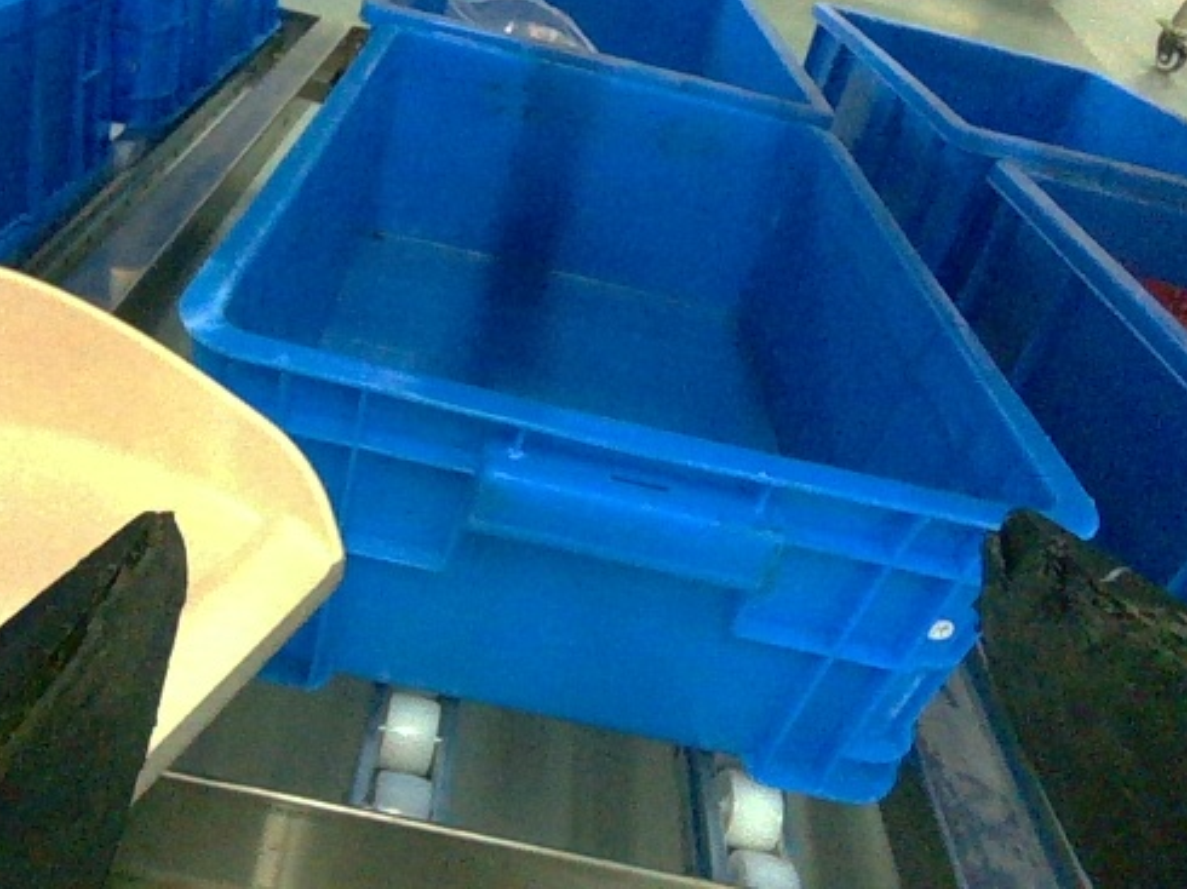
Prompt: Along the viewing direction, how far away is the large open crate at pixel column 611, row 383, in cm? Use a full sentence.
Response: The large open crate at pixel column 611, row 383 sits 65 cm from the camera.

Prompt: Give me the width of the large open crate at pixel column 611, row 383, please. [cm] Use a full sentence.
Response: The real width of the large open crate at pixel column 611, row 383 is roughly 31 cm.

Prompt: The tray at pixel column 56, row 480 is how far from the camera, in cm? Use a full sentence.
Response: From the viewpoint of this photo, the tray at pixel column 56, row 480 is 28 cm away.

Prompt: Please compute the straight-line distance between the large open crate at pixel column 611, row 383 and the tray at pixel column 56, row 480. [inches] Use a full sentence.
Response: Taking depth into account, the large open crate at pixel column 611, row 383 and the tray at pixel column 56, row 480 are 17 in apart.

